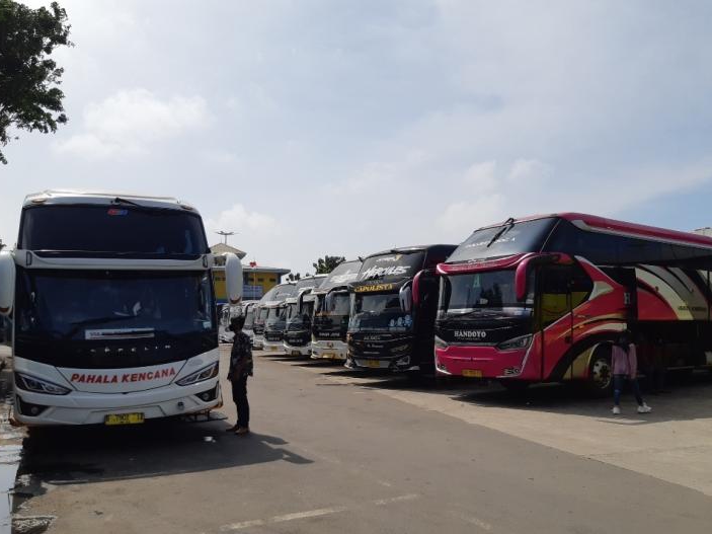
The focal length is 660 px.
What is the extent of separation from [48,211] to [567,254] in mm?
9407

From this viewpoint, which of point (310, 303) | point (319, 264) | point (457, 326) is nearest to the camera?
point (457, 326)

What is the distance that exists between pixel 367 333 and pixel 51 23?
11358 mm

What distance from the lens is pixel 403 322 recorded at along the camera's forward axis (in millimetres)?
16222

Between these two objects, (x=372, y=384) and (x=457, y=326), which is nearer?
(x=457, y=326)

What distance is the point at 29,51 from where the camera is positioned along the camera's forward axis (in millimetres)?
16503

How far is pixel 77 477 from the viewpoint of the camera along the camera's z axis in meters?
7.26

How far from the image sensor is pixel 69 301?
8324mm

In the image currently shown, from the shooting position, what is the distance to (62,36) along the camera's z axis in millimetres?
17341

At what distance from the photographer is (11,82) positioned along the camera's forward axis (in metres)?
16.0

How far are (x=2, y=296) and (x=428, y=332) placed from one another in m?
10.5

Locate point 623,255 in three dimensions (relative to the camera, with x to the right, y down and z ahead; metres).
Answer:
(5.81, -0.24, 14.17)

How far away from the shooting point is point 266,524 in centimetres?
558

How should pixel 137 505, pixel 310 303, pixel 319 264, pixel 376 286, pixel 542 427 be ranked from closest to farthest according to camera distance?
pixel 137 505, pixel 542 427, pixel 376 286, pixel 310 303, pixel 319 264

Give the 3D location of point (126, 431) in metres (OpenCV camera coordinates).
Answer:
(-3.50, 2.50, 10.01)

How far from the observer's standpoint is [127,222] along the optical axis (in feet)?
29.4

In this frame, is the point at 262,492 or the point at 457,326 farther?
the point at 457,326

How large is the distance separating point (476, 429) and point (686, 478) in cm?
357

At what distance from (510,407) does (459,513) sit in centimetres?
734

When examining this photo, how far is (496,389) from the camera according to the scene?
15977 millimetres

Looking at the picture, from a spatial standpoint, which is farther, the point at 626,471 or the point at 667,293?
the point at 667,293

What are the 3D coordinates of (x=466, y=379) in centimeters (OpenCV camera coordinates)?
(306, 311, 1811)

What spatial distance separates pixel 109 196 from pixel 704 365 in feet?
47.3
